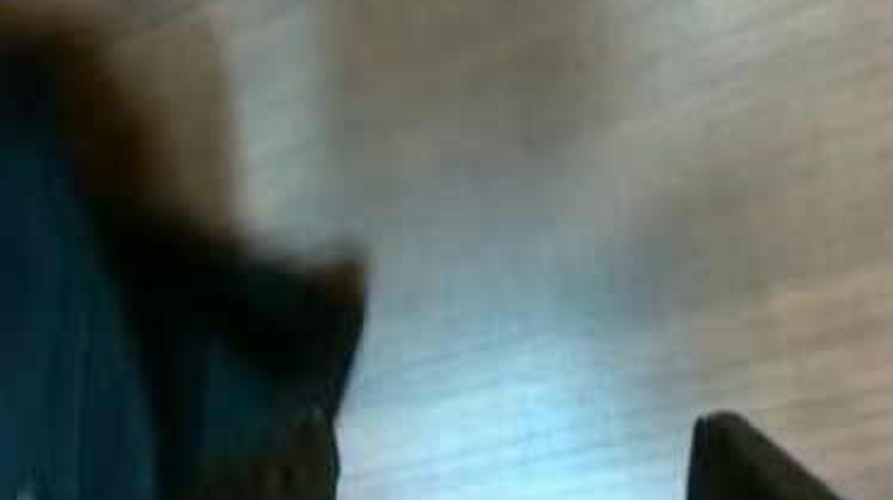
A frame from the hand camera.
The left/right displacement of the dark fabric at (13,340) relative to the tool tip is 10 centimeters to the left.
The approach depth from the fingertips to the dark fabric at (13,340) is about 5 centimeters.
